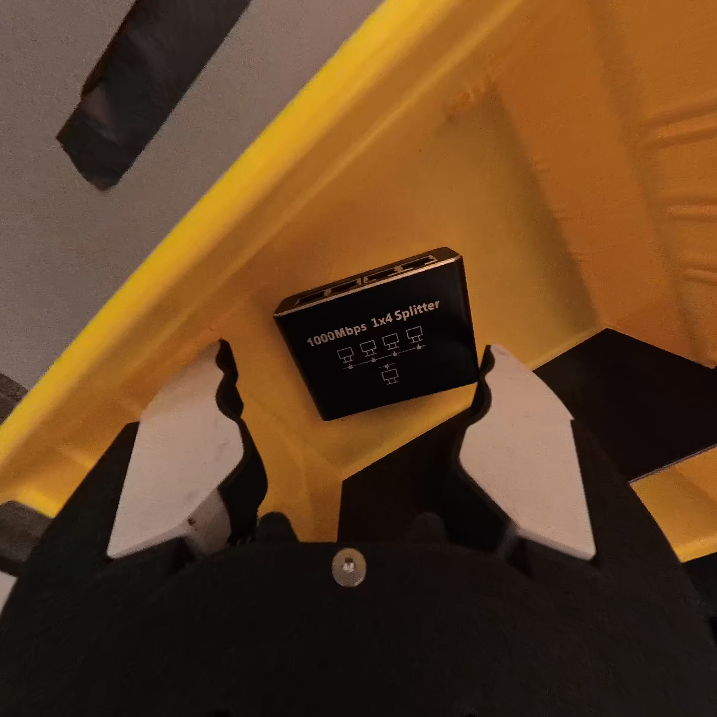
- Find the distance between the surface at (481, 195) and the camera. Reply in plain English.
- Looking through the camera, the surface at (481, 195) is about 13.5 cm away.
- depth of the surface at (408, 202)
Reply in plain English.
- Relative to the camera, the surface at (408, 202) sits at a depth of 13.6 cm.
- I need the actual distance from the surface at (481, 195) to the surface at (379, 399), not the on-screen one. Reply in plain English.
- The segment joining the surface at (481, 195) and the surface at (379, 399) has a length of 10.3 cm.
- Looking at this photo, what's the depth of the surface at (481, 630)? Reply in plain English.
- Along the camera's viewing axis, the surface at (481, 630) is 4.3 cm out.
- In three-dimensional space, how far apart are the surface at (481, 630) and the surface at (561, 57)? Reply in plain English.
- The surface at (561, 57) lies at a distance from the surface at (481, 630) of about 14.6 cm.
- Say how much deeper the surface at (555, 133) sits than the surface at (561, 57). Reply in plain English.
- The depth gap between the surface at (561, 57) and the farther surface at (555, 133) is 2.1 cm.
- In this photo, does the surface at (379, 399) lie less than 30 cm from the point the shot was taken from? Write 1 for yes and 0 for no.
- 1
